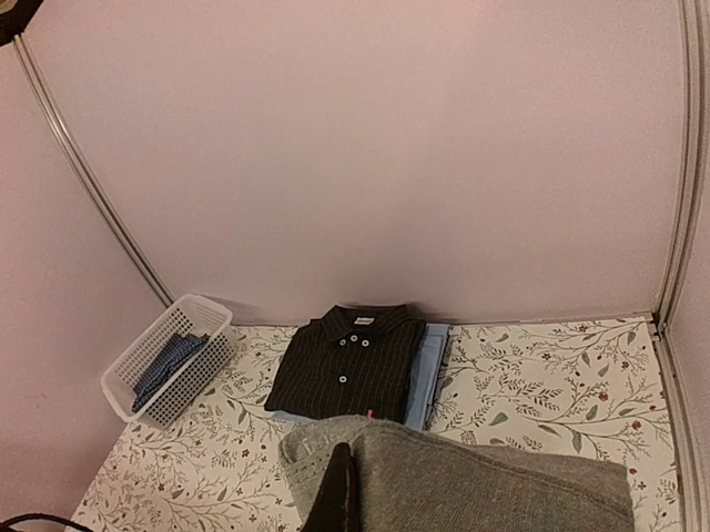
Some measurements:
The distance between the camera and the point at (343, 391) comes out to 57 centimeters.
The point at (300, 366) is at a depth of 66 centimeters.
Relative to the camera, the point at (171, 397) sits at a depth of 70 centimeters.
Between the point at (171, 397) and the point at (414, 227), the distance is 60 centimeters.
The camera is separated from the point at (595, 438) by 43 centimeters.
